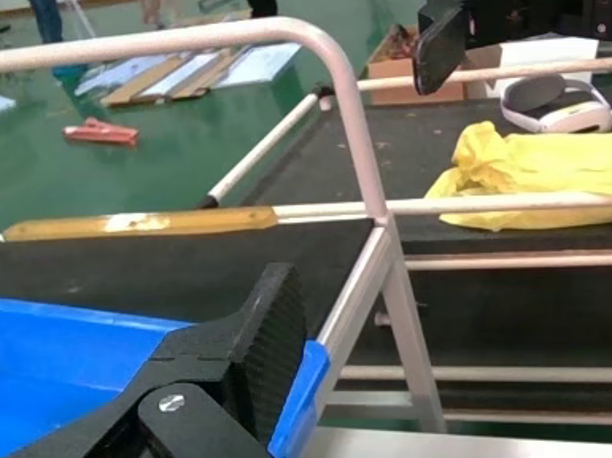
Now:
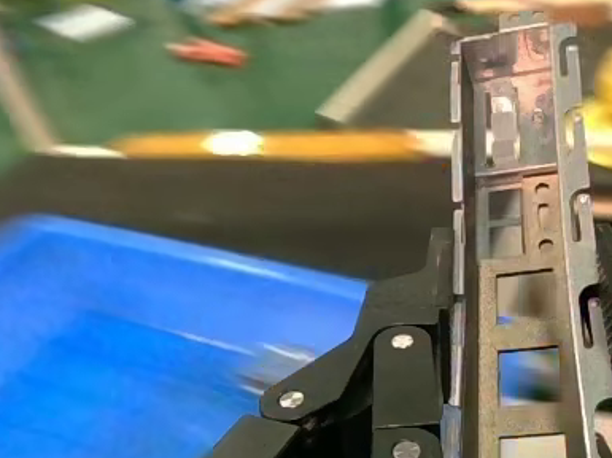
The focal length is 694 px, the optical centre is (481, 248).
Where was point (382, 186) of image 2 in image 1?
[244, 254]
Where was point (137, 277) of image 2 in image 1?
[25, 339]
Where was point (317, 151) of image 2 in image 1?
[190, 227]
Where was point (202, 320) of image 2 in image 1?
[82, 371]
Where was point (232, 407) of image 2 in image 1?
hidden
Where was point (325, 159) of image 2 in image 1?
[196, 234]
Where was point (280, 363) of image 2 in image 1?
hidden
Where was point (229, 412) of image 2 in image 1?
hidden
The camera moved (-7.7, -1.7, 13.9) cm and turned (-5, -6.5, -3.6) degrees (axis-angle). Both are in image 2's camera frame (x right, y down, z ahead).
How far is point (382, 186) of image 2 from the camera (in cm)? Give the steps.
In image 1: (244, 254)
Lens distortion: small
Corrected for the turn = (244, 254) rotated by (5, 6.5, 3.6) degrees = (330, 182)
Parallax in x = 330 − 382 = -52 px
Pixels from centre = 330 − 481 = -151 px
Depth = (focal length × move right − pixels from centre × move ahead) / parallax = (694 × (-7.7) − (-151) × 13.9) / (-52) = (-5343.8 − (-2098.9)) / (-52) = -3244.9 / (-52) = 62.4 cm
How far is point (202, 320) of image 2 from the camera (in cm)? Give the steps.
In image 1: (82, 371)
Lens distortion: small
Corrected for the turn = (82, 371) rotated by (5, 6.5, 3.6) degrees = (179, 283)
Parallax in y = 283 − 320 = -37 px
Pixels from centre = 283 − 248 = 35 px
Depth = (focal length × move down − pixels from centre × move ahead) / parallax = (694 × (-1.7) − 35 × 13.9) / (-37) = (-1179.8 − 486.5) / (-37) = -1666.3 / (-37) = 45.0 cm
